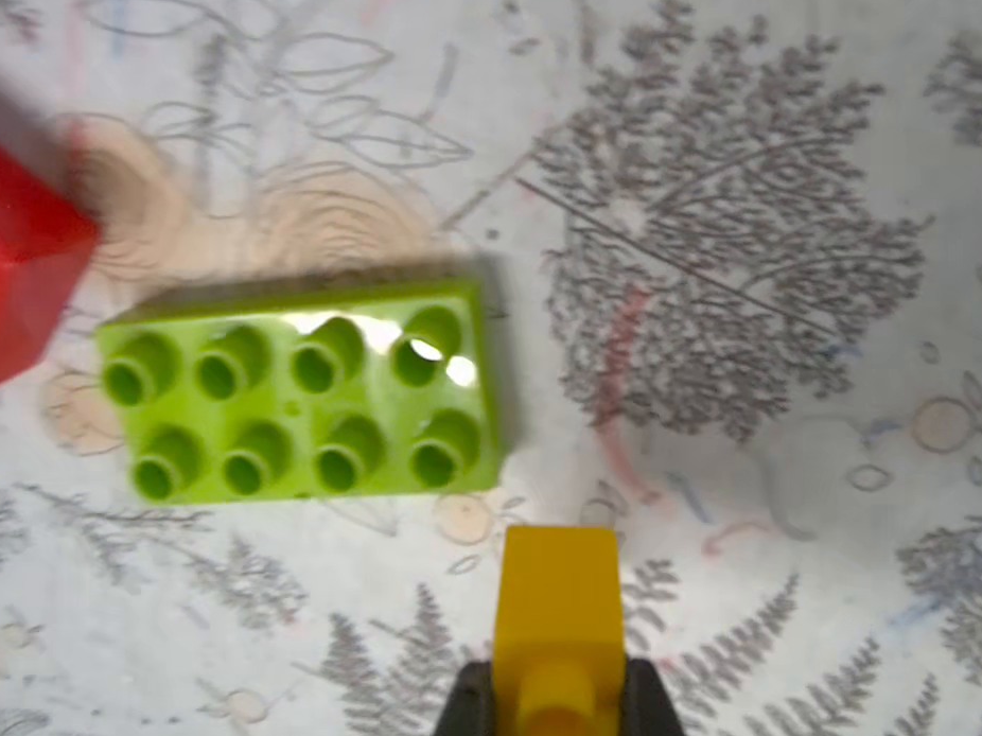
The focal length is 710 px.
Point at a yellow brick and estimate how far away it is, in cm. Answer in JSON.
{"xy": [561, 661], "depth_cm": 8.3}
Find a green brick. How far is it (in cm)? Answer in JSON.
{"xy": [328, 391], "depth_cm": 10.8}
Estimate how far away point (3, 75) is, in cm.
11.6
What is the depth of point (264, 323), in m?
0.112
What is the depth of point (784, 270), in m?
0.108
